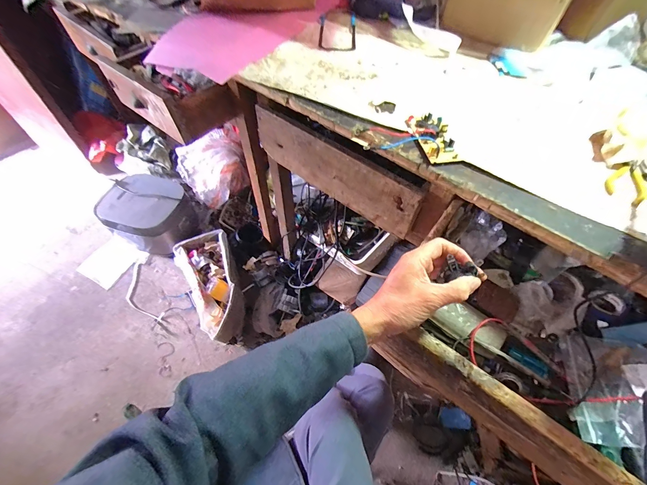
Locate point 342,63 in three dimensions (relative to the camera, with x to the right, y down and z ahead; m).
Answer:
(0.036, -0.346, 0.569)

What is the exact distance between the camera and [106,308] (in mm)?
1069

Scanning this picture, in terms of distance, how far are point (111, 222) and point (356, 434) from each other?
109.2cm

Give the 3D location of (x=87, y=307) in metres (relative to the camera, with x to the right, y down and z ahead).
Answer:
(-0.846, 0.234, 1.053)

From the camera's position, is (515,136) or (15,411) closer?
(515,136)

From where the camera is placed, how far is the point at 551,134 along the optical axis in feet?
1.47

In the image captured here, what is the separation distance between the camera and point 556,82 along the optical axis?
0.53m

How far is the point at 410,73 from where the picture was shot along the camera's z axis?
0.55m

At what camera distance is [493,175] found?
409mm

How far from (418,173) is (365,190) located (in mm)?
150

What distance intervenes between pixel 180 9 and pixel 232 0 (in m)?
0.20

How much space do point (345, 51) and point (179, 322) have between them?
1.03m

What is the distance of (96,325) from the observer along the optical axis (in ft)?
3.34

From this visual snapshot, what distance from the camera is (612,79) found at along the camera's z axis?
0.50 meters

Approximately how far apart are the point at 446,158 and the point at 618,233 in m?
0.22

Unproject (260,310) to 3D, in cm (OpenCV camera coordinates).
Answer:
(-24.3, 25.9, 112.5)

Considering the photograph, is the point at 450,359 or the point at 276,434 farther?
the point at 450,359

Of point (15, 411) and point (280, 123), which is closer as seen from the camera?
point (280, 123)

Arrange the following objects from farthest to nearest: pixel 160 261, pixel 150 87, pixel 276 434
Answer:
pixel 160 261, pixel 150 87, pixel 276 434

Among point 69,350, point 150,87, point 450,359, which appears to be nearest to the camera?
point 450,359

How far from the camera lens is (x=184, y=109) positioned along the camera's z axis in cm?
67.5

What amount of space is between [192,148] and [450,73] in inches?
38.77

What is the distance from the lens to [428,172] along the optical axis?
41.5 cm
